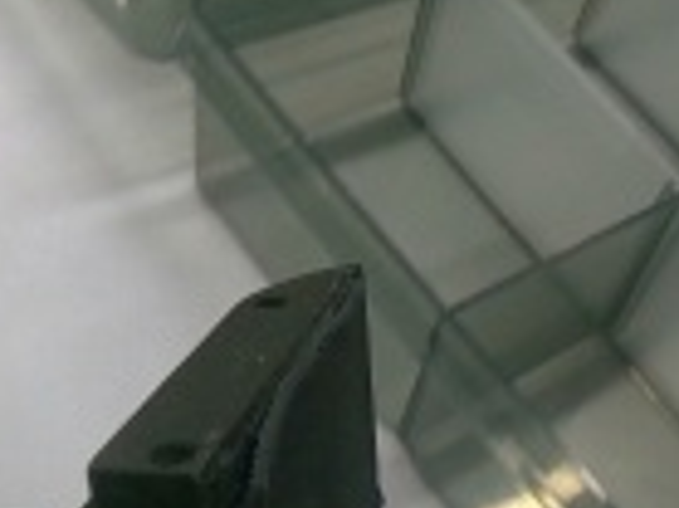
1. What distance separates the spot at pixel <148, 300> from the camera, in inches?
Roughly 7.3 inches from the viewpoint.
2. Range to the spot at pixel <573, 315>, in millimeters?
The camera is 172 millimeters from the spot at pixel <573, 315>.
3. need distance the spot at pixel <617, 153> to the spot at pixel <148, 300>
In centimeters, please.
Looks like 8.0 centimeters.
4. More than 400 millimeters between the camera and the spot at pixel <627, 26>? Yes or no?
no
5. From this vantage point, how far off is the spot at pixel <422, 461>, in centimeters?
It's roughly 16.5 centimeters from the lens.
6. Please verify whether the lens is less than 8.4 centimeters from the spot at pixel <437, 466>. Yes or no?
no
